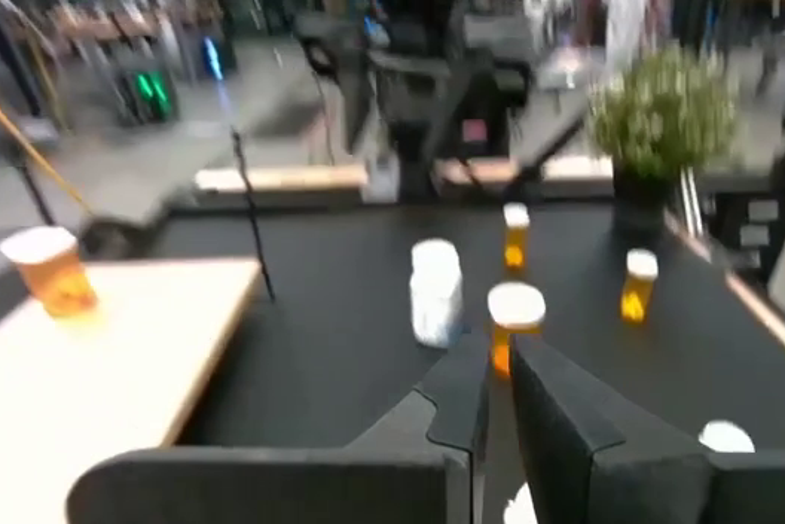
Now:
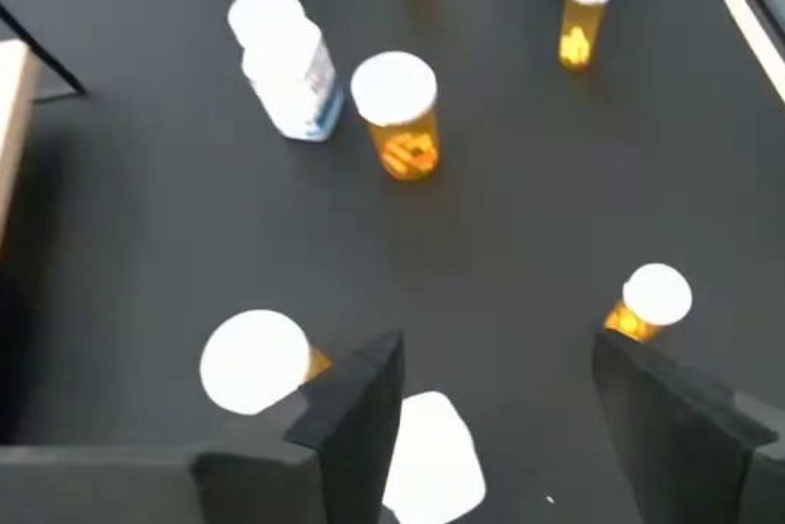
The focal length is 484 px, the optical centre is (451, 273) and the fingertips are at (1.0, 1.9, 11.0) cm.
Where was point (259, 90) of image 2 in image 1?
[415, 302]
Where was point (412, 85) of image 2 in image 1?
[529, 302]
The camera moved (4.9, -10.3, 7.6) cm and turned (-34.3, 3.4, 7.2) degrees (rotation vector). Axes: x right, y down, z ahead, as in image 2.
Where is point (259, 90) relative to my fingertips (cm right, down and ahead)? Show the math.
Match in image 1: (415, 302)
Lens distortion: small
Without the rotation = (415, 302) rotated by (34.3, -3.4, -7.2) degrees = (361, -9)
Disparity in x = 361 - 259 = 102 px
Pixels from centre = 361 - 451 = -90 px
Depth = (focal length · move right - pixels from centre · move ahead) / disparity = (484 · 4.9 - (-90) · 7.6) / 102 = (2371.6 - (-684)) / 102 = 3055.6 / 102 = 30.0 cm
Right of the camera ≈ -12.0 cm
Down from the camera ≈ -11.4 cm
From the fingertips = (right, down, depth) - fingertips = (-12.0, -11.4, 30.0) - (1.0, 1.9, 11.0) = (-13.0, -13.3, 19.0) cm
Would the fingertips close on that exact spot? no
